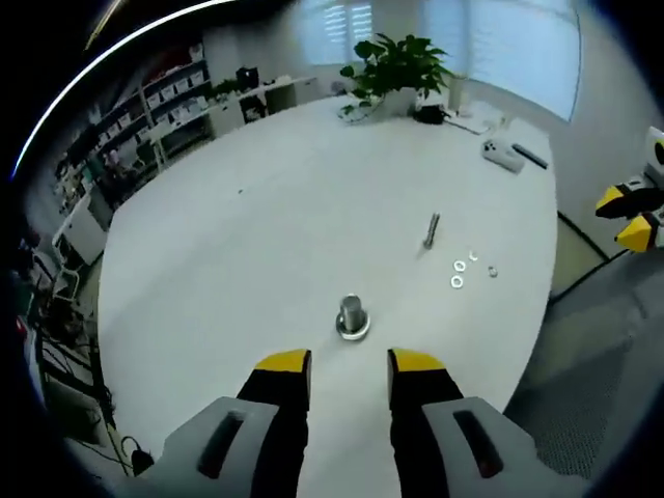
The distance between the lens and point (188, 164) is 63.5 cm.
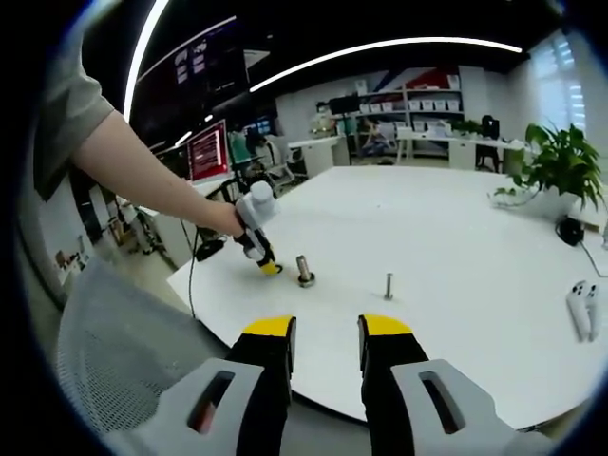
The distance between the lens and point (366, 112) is 469.2 cm.
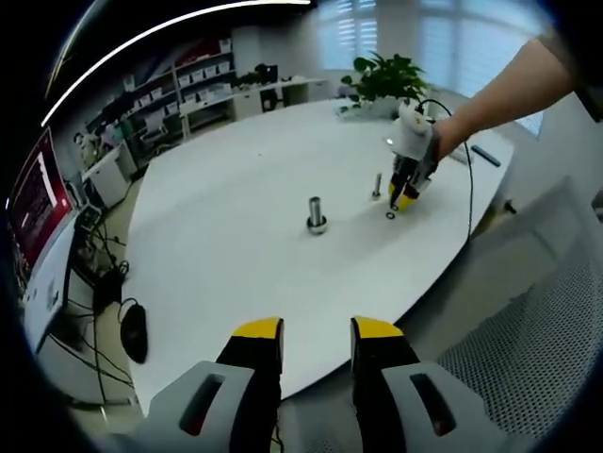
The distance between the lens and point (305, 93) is 282.1 cm.
